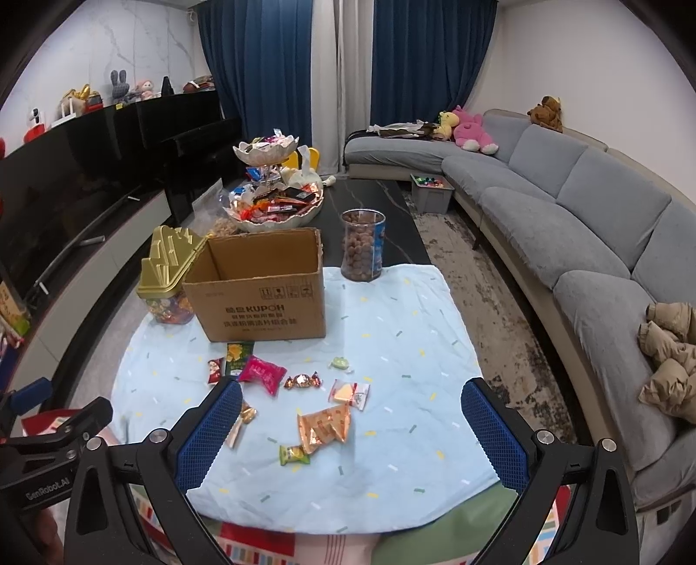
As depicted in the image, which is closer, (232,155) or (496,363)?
(496,363)

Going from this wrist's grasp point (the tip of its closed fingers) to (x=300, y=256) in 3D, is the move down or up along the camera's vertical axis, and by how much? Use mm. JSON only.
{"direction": "up", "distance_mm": 123}

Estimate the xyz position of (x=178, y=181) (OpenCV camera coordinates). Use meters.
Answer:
(-1.306, -0.887, 1.566)

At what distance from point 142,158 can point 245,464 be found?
206.3 centimetres

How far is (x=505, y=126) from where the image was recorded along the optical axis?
1.72 metres

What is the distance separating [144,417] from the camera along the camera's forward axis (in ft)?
1.12

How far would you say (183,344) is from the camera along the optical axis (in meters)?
0.47

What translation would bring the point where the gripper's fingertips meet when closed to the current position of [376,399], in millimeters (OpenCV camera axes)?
(37, 121, 272)

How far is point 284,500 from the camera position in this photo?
0.28 m

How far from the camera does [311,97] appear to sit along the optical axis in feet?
6.61

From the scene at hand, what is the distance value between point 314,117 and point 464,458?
2.77 m

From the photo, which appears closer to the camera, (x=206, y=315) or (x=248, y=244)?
(x=206, y=315)

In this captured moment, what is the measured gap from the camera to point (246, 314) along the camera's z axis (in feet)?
1.41

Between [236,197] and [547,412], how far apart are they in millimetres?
1387

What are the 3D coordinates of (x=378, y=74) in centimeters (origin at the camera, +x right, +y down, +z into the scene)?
(25.5, -219.7, 192.8)

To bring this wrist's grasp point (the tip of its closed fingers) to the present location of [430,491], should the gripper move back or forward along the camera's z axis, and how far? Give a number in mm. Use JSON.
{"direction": "forward", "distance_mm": 158}

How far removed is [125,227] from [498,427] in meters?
1.75

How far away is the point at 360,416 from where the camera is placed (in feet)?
1.25

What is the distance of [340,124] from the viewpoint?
7.314ft

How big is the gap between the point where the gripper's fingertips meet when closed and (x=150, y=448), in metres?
0.10

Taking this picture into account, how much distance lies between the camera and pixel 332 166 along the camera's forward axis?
2456 millimetres

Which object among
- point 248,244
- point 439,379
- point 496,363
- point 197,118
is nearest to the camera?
point 439,379

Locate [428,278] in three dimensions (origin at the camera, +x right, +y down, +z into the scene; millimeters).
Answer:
(179, -48, 614)

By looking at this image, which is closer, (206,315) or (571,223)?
(206,315)

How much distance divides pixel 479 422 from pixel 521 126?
2489 mm

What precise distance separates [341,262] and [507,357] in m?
0.76

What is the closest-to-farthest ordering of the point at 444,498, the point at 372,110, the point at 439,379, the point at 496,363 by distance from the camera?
the point at 444,498 < the point at 439,379 < the point at 496,363 < the point at 372,110
